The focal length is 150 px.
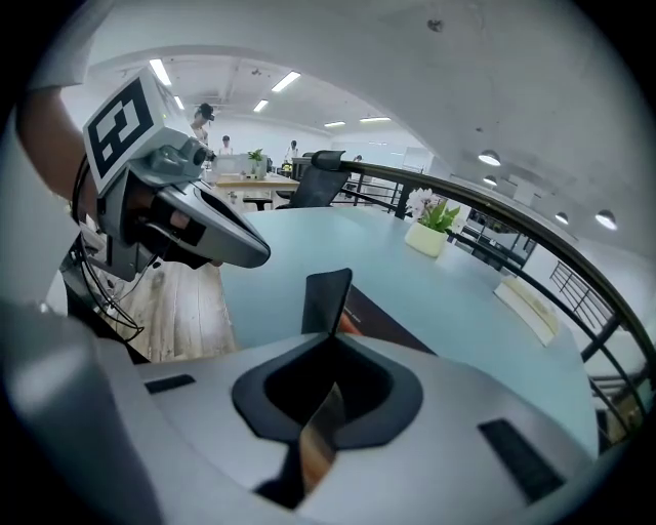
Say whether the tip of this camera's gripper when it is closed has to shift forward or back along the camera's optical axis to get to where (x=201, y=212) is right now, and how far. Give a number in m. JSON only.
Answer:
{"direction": "back", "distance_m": 0.021}

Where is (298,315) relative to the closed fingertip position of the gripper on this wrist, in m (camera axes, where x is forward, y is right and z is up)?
(0.083, -0.037, -0.021)

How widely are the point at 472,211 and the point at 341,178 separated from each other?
7063mm

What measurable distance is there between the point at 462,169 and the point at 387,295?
23.644 ft

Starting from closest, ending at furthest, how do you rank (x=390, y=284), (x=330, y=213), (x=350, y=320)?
(x=350, y=320) → (x=390, y=284) → (x=330, y=213)

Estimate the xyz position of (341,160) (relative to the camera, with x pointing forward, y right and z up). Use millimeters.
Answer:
(1044, 69, 728)

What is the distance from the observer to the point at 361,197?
1.100 metres

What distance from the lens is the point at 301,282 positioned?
24.5 cm

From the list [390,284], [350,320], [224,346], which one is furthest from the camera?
[224,346]

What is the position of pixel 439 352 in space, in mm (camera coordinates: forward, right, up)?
(165, 144, -128)

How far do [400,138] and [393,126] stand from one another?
21.65 inches

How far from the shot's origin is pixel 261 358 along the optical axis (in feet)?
0.208

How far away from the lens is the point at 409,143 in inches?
159.25

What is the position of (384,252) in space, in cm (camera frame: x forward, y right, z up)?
(38.7, 13.5, 1.3)

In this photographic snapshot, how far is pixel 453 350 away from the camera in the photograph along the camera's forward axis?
168 mm

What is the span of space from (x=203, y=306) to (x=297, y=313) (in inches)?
46.29

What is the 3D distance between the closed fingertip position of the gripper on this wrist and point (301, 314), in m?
0.094

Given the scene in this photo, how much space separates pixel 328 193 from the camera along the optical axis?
1065mm

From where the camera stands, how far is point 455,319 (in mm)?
219

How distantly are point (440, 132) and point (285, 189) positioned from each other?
421.6 cm

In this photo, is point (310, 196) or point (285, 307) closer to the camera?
point (285, 307)

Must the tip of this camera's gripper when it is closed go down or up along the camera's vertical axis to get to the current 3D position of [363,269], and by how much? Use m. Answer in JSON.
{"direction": "up", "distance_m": 0.030}

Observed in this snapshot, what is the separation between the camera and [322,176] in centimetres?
113.2

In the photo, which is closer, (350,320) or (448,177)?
(350,320)

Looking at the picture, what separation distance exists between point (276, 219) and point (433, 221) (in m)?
0.490

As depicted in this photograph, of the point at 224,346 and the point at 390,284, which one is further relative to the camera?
the point at 224,346

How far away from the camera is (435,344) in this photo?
176 mm
